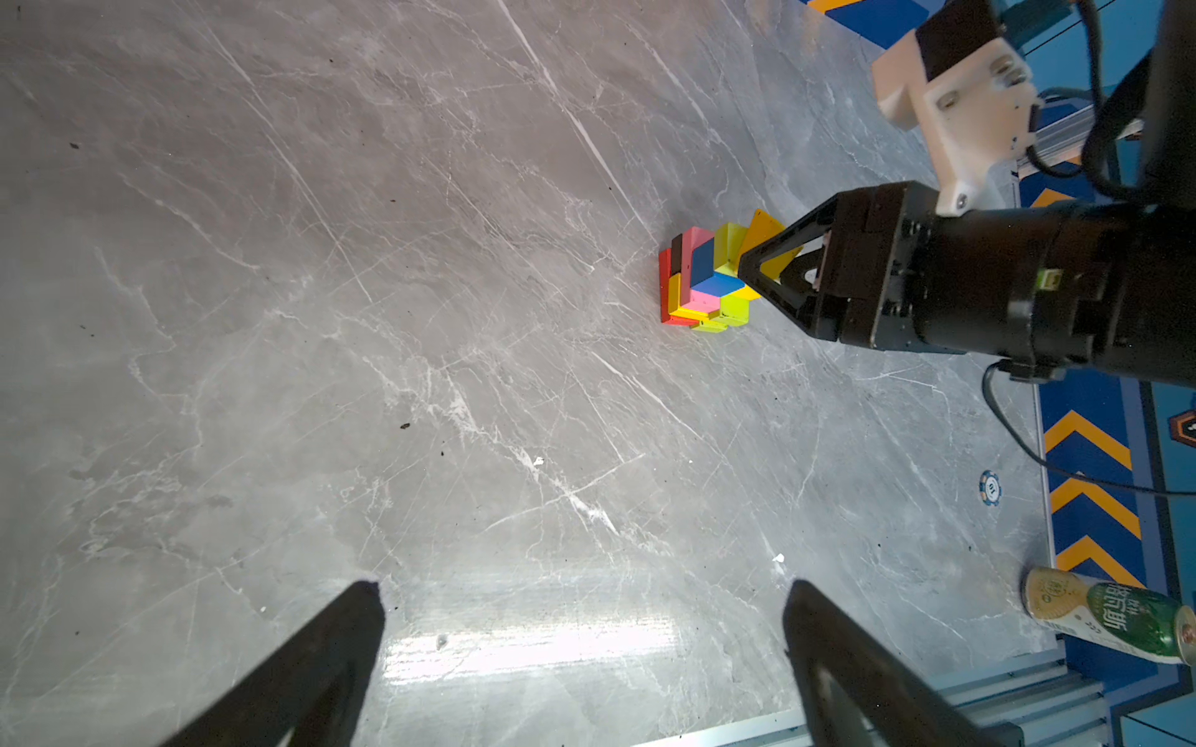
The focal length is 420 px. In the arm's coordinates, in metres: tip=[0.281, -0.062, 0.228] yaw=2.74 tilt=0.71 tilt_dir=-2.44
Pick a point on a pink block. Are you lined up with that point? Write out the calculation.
Pink block: pixel (704, 302)
Spot straight below the gripper: (465, 493)
Gap right in the image ≈ 0.172 m
Gap up in the image ≈ 0.135 m
Image right, in the arm's axes = (cos(yaw), sin(yaw)) = (cos(2.74), sin(2.74)) = (-0.920, 0.391)
Image up, in the arm's axes = (-sin(yaw), cos(yaw)) = (-0.391, -0.920)
Move = gap right × image right + gap up × image up = 0.172 × (-0.920, 0.391) + 0.135 × (-0.391, -0.920) = (-0.211, -0.057) m
Goal = tip + move = (0.281, -0.062) + (-0.211, -0.057) = (0.070, -0.119) m
Length of the move = √((-0.211)² + (-0.057)²) = 0.219 m
Lined up (within 0.02 m)? 0.219 ≥ 0.02, so no
